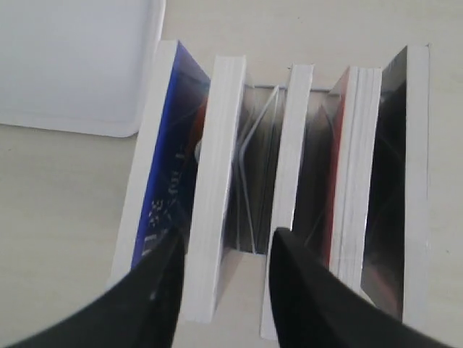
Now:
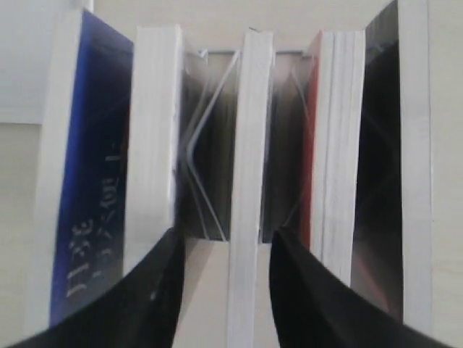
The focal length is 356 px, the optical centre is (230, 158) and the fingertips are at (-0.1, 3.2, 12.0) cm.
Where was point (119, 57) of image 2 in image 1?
[192, 81]
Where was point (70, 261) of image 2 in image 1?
[147, 227]
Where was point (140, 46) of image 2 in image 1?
[216, 70]
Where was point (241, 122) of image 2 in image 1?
[284, 138]
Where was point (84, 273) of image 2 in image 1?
[153, 241]
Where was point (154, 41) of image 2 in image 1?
[226, 68]
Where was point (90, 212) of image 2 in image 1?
[162, 194]
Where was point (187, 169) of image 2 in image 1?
[237, 171]
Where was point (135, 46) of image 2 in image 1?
[213, 70]
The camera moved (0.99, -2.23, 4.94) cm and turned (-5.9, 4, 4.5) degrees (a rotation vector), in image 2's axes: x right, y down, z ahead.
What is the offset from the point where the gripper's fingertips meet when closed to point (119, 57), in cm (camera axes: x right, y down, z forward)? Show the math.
Same point in image 1: (192, 81)
Lens distortion: small
With the camera's turn undone = (192, 81) rotated by (5.9, -4, -4.5) degrees = (158, 45)
Disparity in x = 158 - 119 = 39 px
Pixels from centre = 158 - 230 = -72 px
Depth = (focal length × move right - pixels from centre × move ahead) / disparity = (356 × 0.99 - (-72) × 4.94) / 39 = (352.44 - (-355.68)) / 39 = 708.12 / 39 = 18.2 cm
Right of the camera = (x - centre x) × depth / focal length = (119 - 230) × 18.2 / 356 = -5.7 cm
Down from the camera = (y - centre y) × depth / focal length = (57 - 158) × 18.2 / 356 = -5.2 cm
From the fingertips = (right, down, depth) - fingertips = (-5.7, -5.2, 18.2) - (-0.1, 3.2, 12.0) = (-5.6, -8.4, 6.2) cm
If I closed now, would that point be between the fingertips? no
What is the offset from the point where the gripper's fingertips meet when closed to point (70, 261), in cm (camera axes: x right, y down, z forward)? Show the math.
Same point in image 1: (147, 227)
Lens distortion: small
With the camera's turn undone = (147, 227) rotated by (5.9, -4, -4.5) degrees = (126, 198)
Disparity in y = 198 - 261 = -63 px
Pixels from centre = 198 - 158 = 40 px
Depth = (focal length × move down - pixels from centre × move ahead) / disparity = (356 × (-2.23) - 40 × 4.94) / (-63) = (-793.88 - 197.6) / (-63) = -991.48 / (-63) = 15.7 cm
Right of the camera = (x - centre x) × depth / focal length = (70 - 230) × 15.7 / 356 = -7.1 cm
Down from the camera = (y - centre y) × depth / focal length = (261 - 158) × 15.7 / 356 = 4.5 cm
From the fingertips = (right, down, depth) - fingertips = (-7.1, 4.5, 15.7) - (-0.1, 3.2, 12.0) = (-7.0, 1.3, 3.7) cm
If I closed now, would that point be between the fingertips? no
